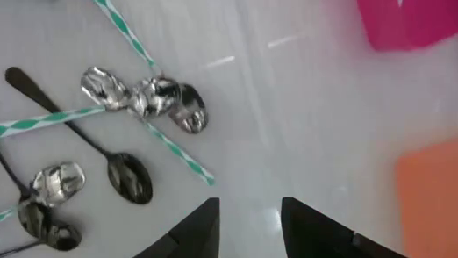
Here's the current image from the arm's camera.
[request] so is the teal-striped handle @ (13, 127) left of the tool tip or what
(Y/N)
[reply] Y
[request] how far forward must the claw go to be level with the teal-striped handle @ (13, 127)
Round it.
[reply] That'd be 0.20 metres.
